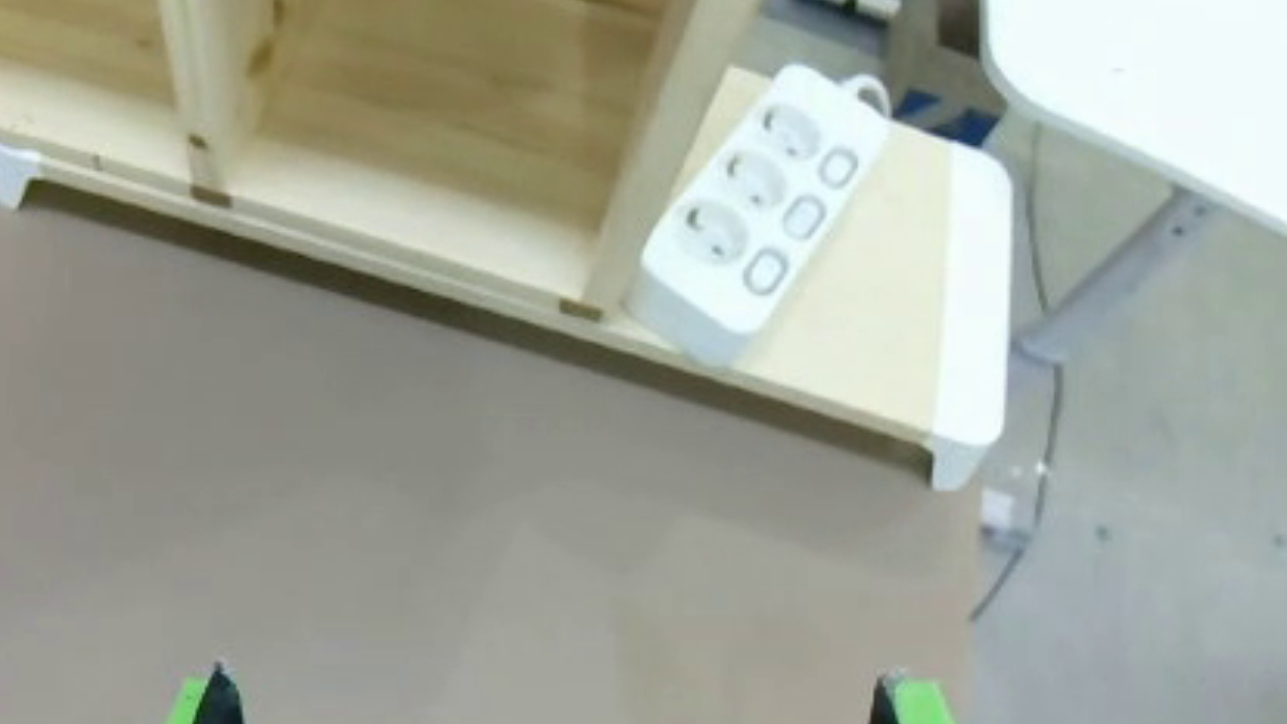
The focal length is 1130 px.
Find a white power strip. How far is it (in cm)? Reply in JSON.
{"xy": [728, 256], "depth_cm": 53.8}
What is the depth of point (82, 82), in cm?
54.4
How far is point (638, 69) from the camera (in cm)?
59.5
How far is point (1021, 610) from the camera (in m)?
1.584
